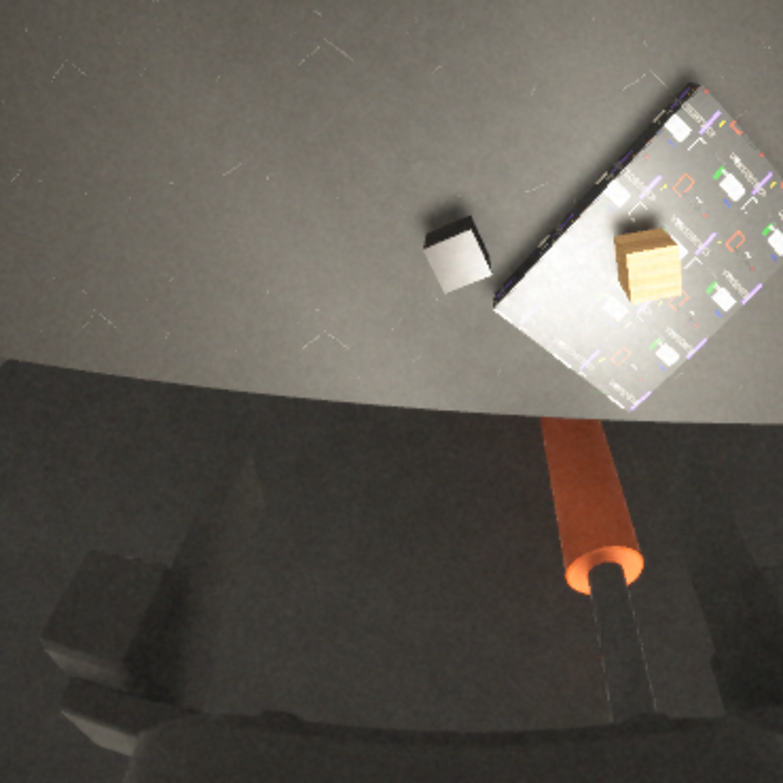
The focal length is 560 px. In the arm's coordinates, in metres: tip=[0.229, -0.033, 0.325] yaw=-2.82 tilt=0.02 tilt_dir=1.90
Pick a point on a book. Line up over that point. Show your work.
Book: pixel (686, 199)
Going straight down, the gripper lands at: (467, 157)
Gap right in the image ≈ 0.161 m
Gap up in the image ≈ -0.020 m
Image right, in the arm's axes = (cos(yaw), sin(yaw)) = (cos(-2.82), sin(-2.82)) = (-0.949, -0.316)
Image up, in the arm's axes = (-sin(yaw), cos(yaw)) = (0.316, -0.949)
Move = gap right × image right + gap up × image up = 0.161 × (-0.949, -0.316) + (-0.020) × (0.316, -0.949) = (-0.159, -0.032) m
Goal = tip + move = (0.229, -0.033) + (-0.159, -0.032) = (0.070, -0.065) m
Length of the move = √((-0.159)² + (-0.032)²) = 0.162 m
Lined up to begin with (within 0.02 m)? 0.162 ≥ 0.02, so no
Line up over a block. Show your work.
Block: pixel (458, 255)
Going straight down, the gripper lands at: (467, 157)
Gap right in the image ≈ -0.006 m
Gap up in the image ≈ -0.062 m
Image right, in the arm's axes = (cos(yaw), sin(yaw)) = (cos(-2.82), sin(-2.82)) = (-0.949, -0.316)
Image up, in the arm's axes = (-sin(yaw), cos(yaw)) = (0.316, -0.949)
Move = gap right × image right + gap up × image up = -0.006 × (-0.949, -0.316) + (-0.062) × (0.316, -0.949) = (-0.014, 0.061) m
Goal = tip + move = (0.229, -0.033) + (-0.014, 0.061) = (0.215, 0.028) m
Length of the move = √((-0.014)² + 0.061²) = 0.063 m
Lined up to begin with (within 0.02 m)? 0.063 ≥ 0.02, so no
